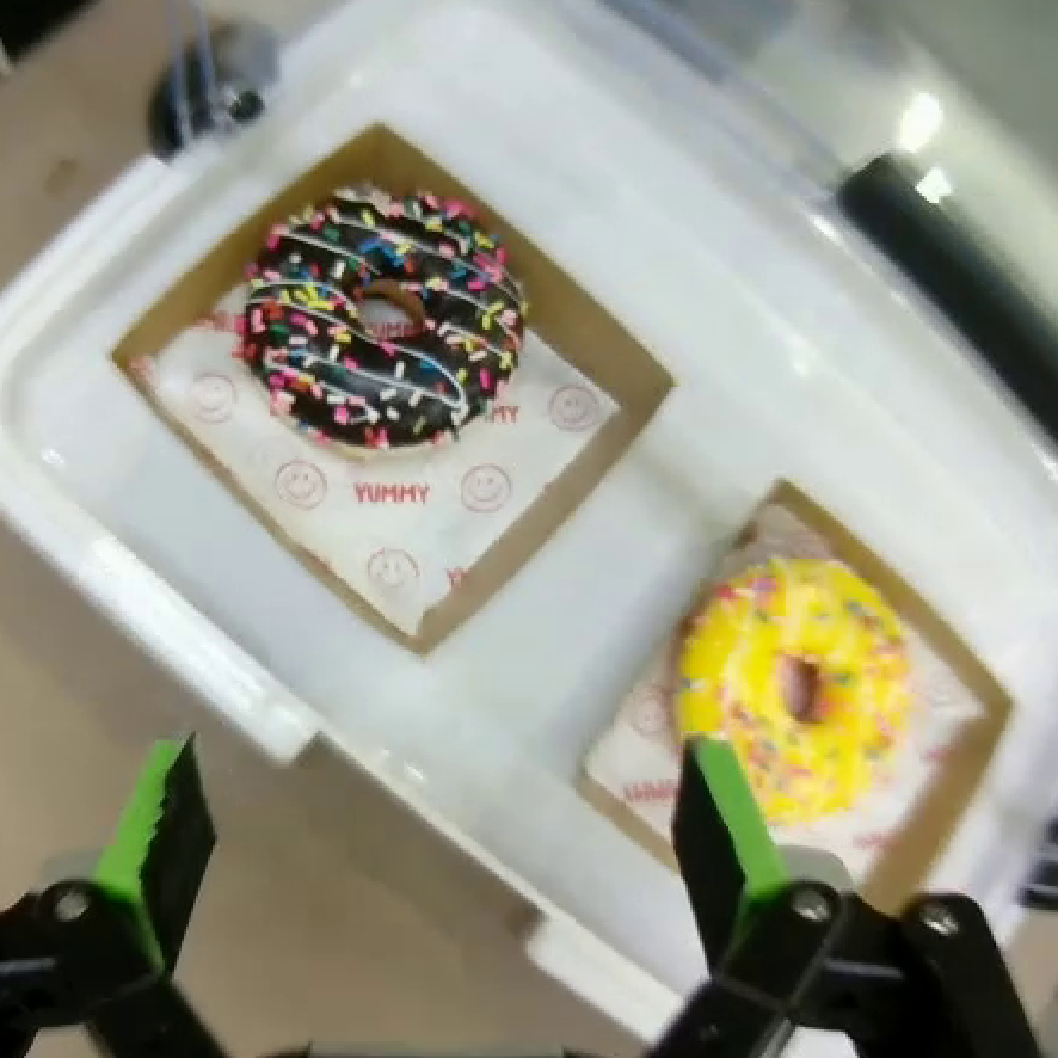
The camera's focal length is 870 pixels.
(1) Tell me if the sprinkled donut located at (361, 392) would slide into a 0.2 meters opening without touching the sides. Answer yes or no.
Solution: Yes.
